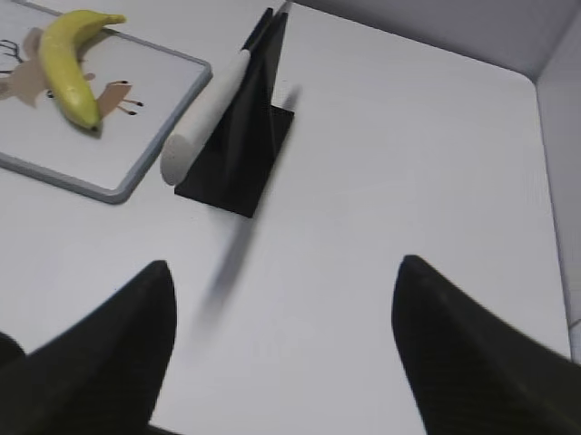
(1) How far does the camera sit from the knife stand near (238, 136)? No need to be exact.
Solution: 373 mm.
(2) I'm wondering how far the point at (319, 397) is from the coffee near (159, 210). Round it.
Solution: I can't spot any coffee.
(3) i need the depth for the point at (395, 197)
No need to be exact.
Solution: 461 mm.
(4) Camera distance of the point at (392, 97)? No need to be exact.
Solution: 560 mm.
